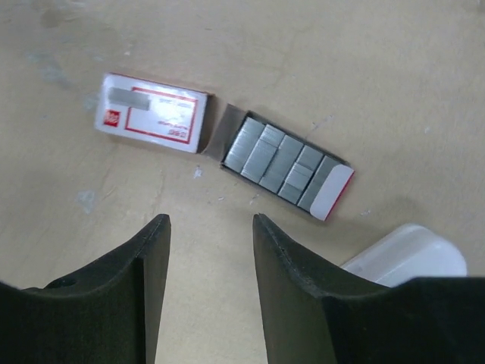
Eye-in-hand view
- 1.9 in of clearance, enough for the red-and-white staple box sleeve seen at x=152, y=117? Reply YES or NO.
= YES.
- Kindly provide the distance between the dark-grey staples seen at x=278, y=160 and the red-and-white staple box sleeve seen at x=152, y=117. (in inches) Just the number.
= 3.2
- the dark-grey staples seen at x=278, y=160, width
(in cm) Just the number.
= 3.6
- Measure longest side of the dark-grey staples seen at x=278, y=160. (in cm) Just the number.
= 6.0
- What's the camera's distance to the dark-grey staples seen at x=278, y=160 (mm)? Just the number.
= 202
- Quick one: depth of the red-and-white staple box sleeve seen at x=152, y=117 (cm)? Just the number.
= 20.1
